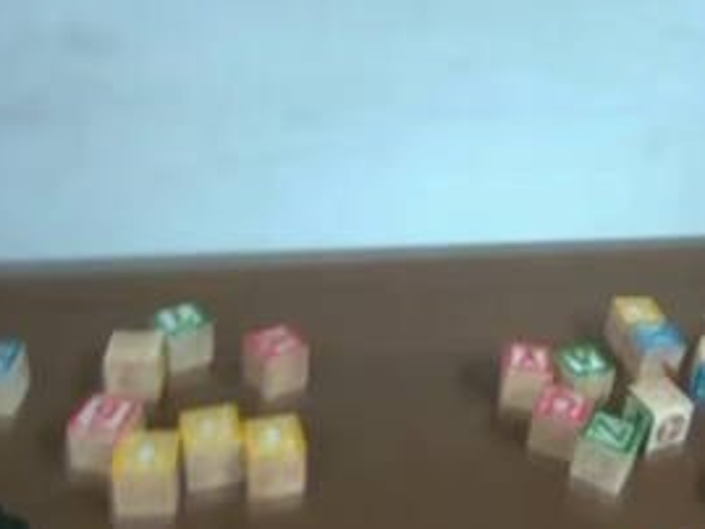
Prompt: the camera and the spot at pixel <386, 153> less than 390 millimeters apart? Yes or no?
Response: no

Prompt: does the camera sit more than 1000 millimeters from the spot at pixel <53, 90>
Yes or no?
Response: no

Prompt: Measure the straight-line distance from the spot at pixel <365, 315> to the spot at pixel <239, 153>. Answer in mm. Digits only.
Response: 156

